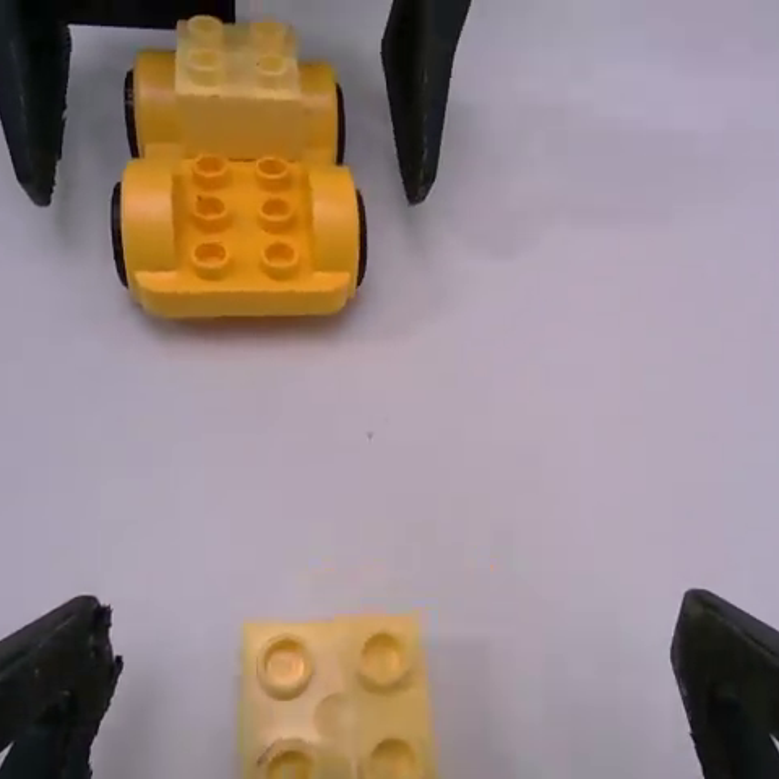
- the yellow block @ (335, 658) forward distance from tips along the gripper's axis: 0.7 centimetres.
